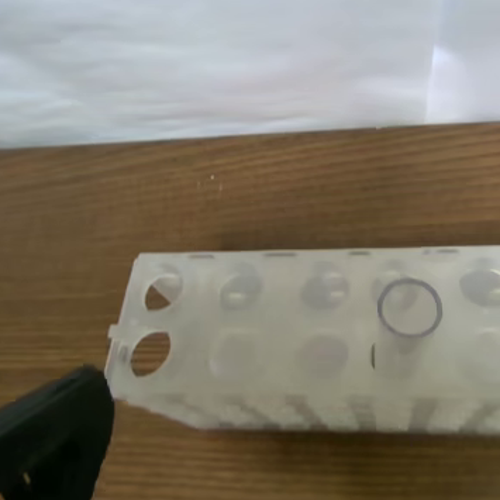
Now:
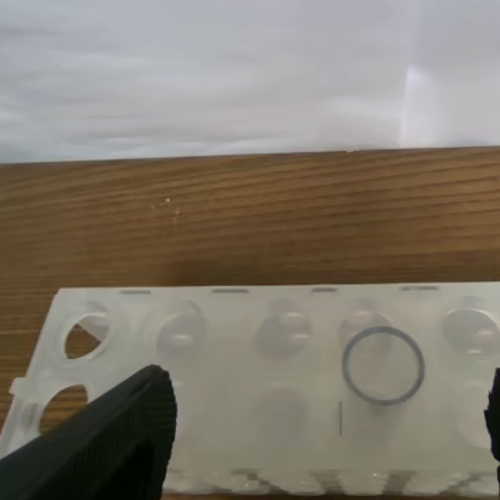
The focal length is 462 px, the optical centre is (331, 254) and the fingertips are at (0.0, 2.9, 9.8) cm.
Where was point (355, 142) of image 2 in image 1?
[384, 120]
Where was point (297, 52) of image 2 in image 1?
[329, 38]
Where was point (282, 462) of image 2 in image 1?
[325, 393]
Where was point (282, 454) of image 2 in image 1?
[325, 386]
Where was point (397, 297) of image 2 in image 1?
[422, 259]
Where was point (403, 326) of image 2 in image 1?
[426, 281]
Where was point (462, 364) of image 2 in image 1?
[478, 314]
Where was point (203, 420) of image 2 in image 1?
[262, 360]
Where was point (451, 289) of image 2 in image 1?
[468, 251]
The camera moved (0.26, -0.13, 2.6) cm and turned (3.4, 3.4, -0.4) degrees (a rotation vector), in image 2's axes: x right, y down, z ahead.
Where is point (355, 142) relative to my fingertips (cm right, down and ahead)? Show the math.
Match in image 1: (384, 120)
Lens distortion: small
Corrected for the turn = (384, 120) rotated by (-3.4, -3.4, 0.4) degrees = (357, 150)
Shift in y = 150 − 142 = 8 px, too small to triangulate
Depth by eye ≈ 29.2 cm
Right of the camera = (x − centre x) × depth / focal length = (355 − 331) × 29.2 / 462 = 1.5 cm
Down from the camera = (y − centre y) × depth / focal length = (142 − 254) × 29.2 / 462 = -7.1 cm
From the fingertips = (right, down, depth) − fingertips = (1.5, -7.1, 29.2) − (0.0, 2.9, 9.8) = (1.5, -10.0, 19.4) cm
Between the fingers? no
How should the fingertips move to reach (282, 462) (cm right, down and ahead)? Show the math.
Match in image 1: (325, 393)
Lens distortion: small
Corrected for the turn = (325, 393) rotated by (-3.4, -3.4, 0.4) degrees = (296, 424)
Shift in y = 424 − 462 = -38 px
Pixels from centre = 424 − 254 = 170 px
Depth = (focal length × move down − pixels from centre × move ahead) / shift = (462 × (-0.13) − 170 × 2.6) / (-38) = (-60.06 − 442) / (-38) = -502.06 / (-38) = 13.2 cm
Right of the camera = (x − centre x) × depth / focal length = (282 − 331) × 13.2 / 462 = -1.4 cm
Down from the camera = (y − centre y) × depth / focal length = (462 − 254) × 13.2 / 462 = 5.9 cm
From the fingertips = (right, down, depth) − fingertips = (-1.4, 5.9, 13.2) − (0.0, 2.9, 9.8) = (-1.4, 3.0, 3.4) cm
Between the fingers? no
